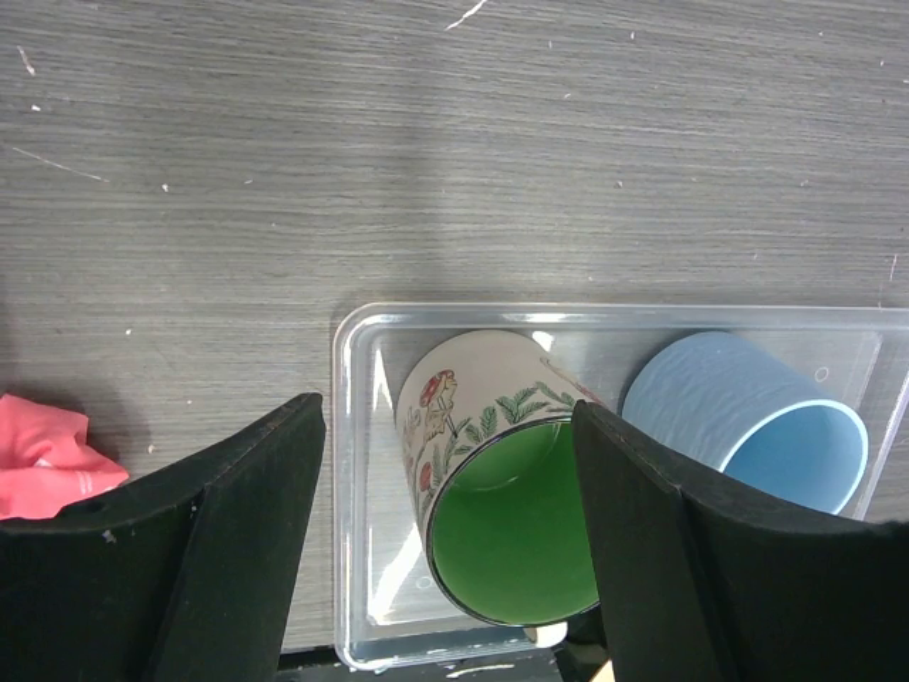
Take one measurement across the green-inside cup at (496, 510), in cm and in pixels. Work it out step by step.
True span ≈ 14.1 cm
Edges: (493, 329), (499, 624)
Span in pixels = √((499 - 493)² + (624 - 329)²) = 295 px
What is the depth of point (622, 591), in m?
0.105
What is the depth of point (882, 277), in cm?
35.8
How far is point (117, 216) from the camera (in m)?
0.251
